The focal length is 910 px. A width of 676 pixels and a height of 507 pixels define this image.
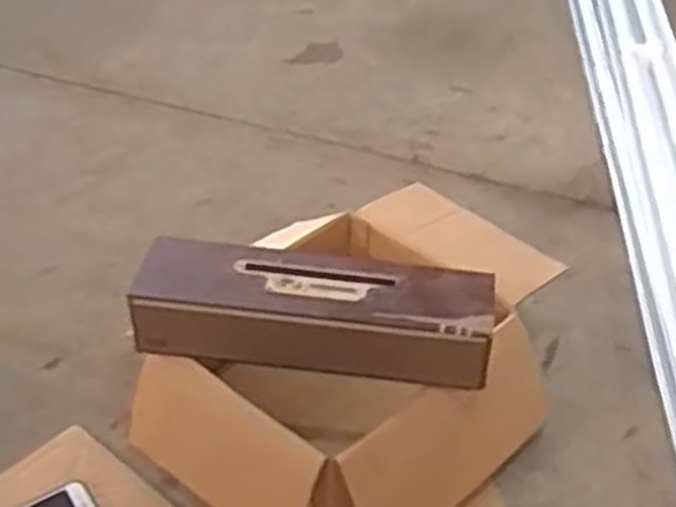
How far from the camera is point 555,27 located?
79.97 inches

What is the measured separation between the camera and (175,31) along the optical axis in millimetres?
1817

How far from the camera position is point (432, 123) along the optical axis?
164.1cm

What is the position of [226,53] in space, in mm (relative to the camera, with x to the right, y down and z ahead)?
(-214, -390, 1793)

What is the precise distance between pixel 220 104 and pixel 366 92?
0.887 ft

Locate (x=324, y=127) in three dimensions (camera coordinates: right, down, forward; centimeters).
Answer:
(-2.2, -22.3, 161.1)

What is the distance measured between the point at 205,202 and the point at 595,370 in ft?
2.12

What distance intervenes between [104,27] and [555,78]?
0.89 metres

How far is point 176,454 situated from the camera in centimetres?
103.1

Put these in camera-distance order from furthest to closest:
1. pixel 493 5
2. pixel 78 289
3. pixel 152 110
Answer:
pixel 493 5
pixel 152 110
pixel 78 289

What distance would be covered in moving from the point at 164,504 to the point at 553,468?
0.44 metres

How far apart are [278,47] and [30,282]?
753 mm

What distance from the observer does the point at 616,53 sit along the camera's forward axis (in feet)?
5.01

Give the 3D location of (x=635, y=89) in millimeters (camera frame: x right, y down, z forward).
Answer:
(499, -276, 1471)

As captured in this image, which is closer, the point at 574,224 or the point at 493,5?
the point at 574,224

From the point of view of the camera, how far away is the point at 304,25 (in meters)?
1.90

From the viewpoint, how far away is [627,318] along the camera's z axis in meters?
1.24

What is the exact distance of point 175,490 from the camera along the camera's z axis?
1.04 meters

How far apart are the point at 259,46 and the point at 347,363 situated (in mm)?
1012

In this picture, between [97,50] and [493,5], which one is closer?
[97,50]

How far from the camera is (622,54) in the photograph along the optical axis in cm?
151.1

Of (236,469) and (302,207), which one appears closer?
(236,469)

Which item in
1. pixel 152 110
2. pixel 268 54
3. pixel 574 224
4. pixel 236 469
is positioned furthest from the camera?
pixel 268 54
